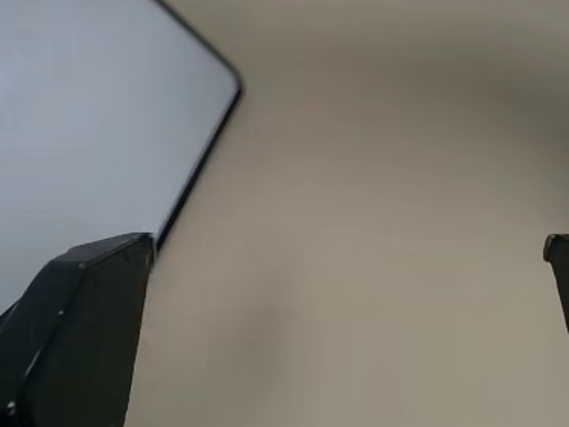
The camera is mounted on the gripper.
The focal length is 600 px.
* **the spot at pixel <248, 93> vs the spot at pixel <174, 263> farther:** The spot at pixel <248, 93>
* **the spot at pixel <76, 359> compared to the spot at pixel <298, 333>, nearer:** The spot at pixel <76, 359>
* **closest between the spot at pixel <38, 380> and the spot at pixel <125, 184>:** The spot at pixel <38, 380>
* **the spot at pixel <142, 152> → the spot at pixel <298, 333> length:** 103 mm
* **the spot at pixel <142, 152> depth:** 259 mm
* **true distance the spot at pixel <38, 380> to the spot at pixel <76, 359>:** 8 mm
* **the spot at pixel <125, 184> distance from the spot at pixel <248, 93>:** 93 mm
